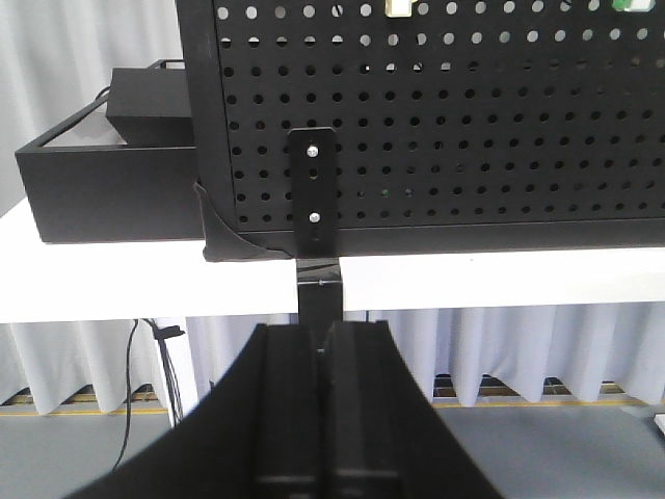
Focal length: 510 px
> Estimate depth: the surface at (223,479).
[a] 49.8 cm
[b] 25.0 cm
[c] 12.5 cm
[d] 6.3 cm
d
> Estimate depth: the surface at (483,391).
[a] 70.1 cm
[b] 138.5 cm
b
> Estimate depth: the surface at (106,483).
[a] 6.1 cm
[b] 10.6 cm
a
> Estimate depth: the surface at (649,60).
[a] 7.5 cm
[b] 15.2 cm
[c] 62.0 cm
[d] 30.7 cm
d
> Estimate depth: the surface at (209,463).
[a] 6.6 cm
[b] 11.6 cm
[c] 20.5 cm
a
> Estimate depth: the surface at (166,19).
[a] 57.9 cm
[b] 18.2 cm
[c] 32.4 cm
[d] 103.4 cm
d
